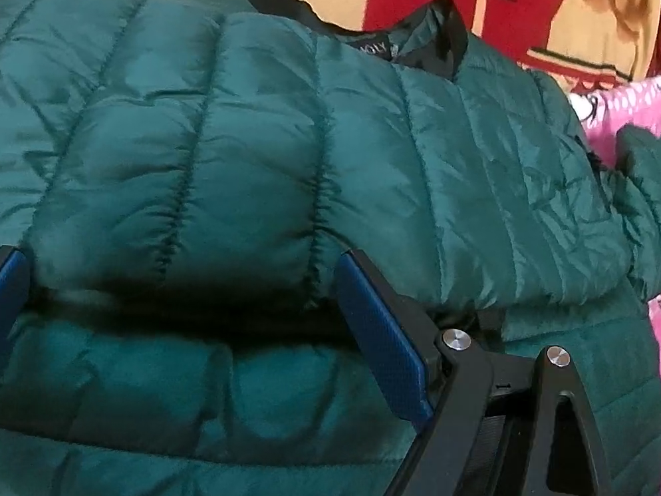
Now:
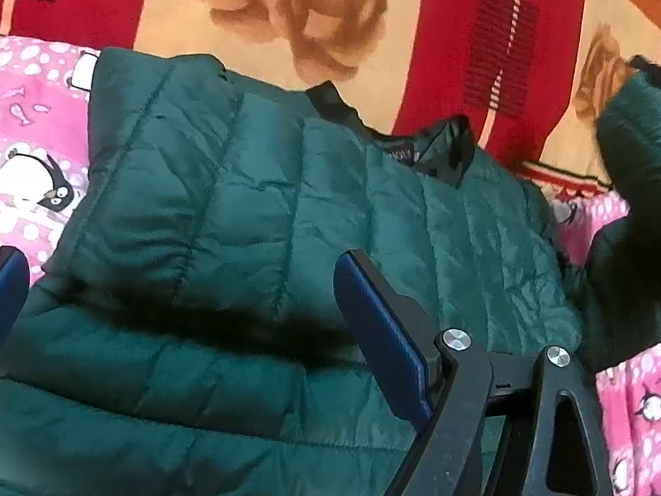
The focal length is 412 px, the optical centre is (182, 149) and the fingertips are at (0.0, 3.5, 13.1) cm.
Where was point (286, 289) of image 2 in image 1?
[179, 239]
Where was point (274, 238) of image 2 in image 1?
[164, 166]
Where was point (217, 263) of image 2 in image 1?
[77, 211]
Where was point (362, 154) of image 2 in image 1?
[308, 46]
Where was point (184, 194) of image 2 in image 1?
[37, 125]
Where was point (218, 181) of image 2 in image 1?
[92, 103]
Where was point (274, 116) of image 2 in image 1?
[179, 15]
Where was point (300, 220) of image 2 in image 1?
[208, 137]
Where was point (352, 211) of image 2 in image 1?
[292, 117]
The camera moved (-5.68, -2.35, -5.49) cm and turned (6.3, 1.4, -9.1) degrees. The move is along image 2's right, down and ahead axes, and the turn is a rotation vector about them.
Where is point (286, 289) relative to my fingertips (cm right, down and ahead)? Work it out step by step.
In image 1: (179, 239)
Lens distortion: small
With the camera's turn undone = (179, 239) rotated by (-6.3, -1.4, 9.1) degrees = (150, 285)
Parallax in x = 150 - 286 = -136 px
Pixels from centre = 150 - 182 = -32 px
Depth = (focal length * move right - pixels from centre * move ahead) / parallax = (412 * (-5.68) - (-32) * (-5.49)) / (-136) = (-2340.16 - 175.68) / (-136) = -2515.84 / (-136) = 18.5 cm
Right of the camera ~ 5.0 cm
Down from the camera ~ 6.7 cm
Offset = (right, down, depth) - fingertips = (5.0, 6.7, 18.5) - (0.0, 3.5, 13.1) = (5.0, 3.2, 5.4) cm
Would the fingertips close on that exact spot? no
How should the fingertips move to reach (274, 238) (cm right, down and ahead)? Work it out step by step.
In image 1: (164, 166)
Lens distortion: small
With the camera's turn undone = (164, 166) rotated by (-6.3, -1.4, 9.1) degrees = (148, 208)
Parallax in x = 148 - 274 = -126 px
Pixels from centre = 148 - 182 = -34 px
Depth = (focal length * move right - pixels from centre * move ahead) / parallax = (412 * (-5.68) - (-34) * (-5.49)) / (-126) = (-2340.16 - 186.66) / (-126) = -2526.82 / (-126) = 20.1 cm
Right of the camera ~ 4.7 cm
Down from the camera ~ 4.5 cm
Offset = (right, down, depth) - fingertips = (4.7, 4.5, 20.1) - (0.0, 3.5, 13.1) = (4.7, 1.0, 7.0) cm
Would the fingertips close on that exact spot? no
